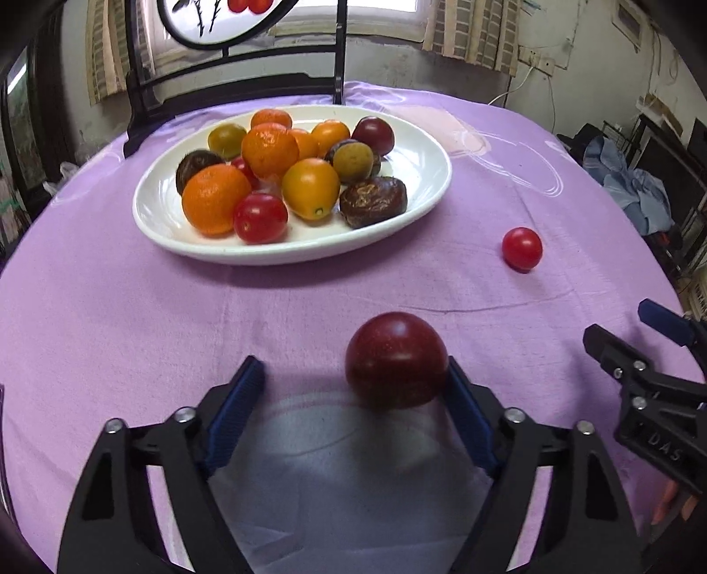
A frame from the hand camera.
I wonder if point [477, 281] is further away from the camera than the dark red plum seen at [395, 357].
Answer: yep
How far from the camera would you say the white plate seen at [423, 146] is? A rough figure will do. Write numbers in words.
Answer: twenty-one centimetres
what depth is point [216, 224] at
A rough figure will do. Write numbers in words.
Answer: fourteen centimetres
Give the 3D distance separating the dark red plum seen at [395, 357] and the white plate seen at [423, 146]. A rough figure will do. Write numbers in words.
Answer: twenty centimetres
Between point [262, 278] and point [309, 140], how far is it? A rough figure will do. Write numbers in words.
Answer: twelve centimetres
Need to know the nearer one: point [262, 278] or point [309, 140].
Answer: point [262, 278]
What's the depth to point [224, 349]? A rough figure will do. Write numbers in words.
Answer: twelve centimetres
how far away is point [224, 349] from point [168, 326]
A rough figure will do. Write numbers in words.
Answer: four centimetres
